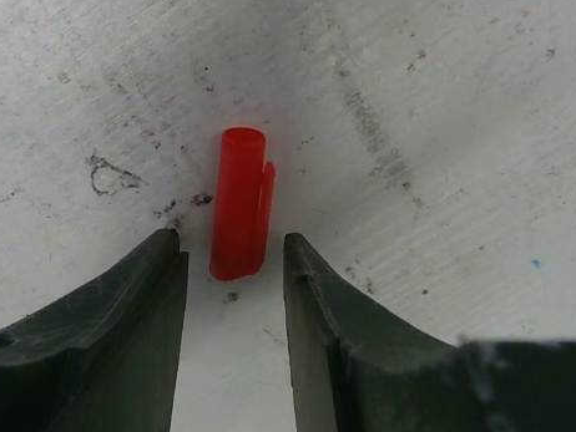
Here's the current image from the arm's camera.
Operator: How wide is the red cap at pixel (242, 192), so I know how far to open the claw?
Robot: Looks like 15 millimetres.
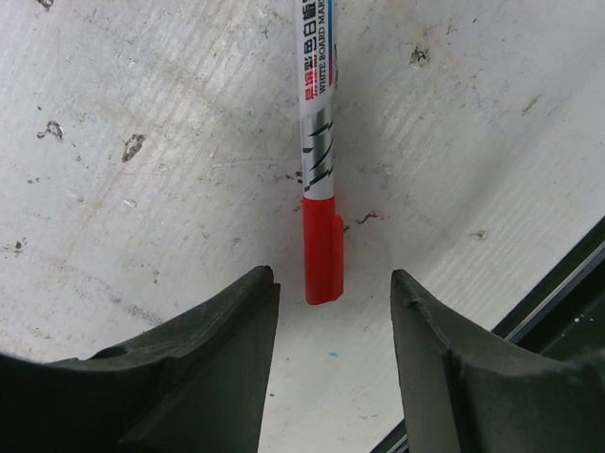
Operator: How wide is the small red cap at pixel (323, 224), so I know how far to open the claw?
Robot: Looks like 13 millimetres.
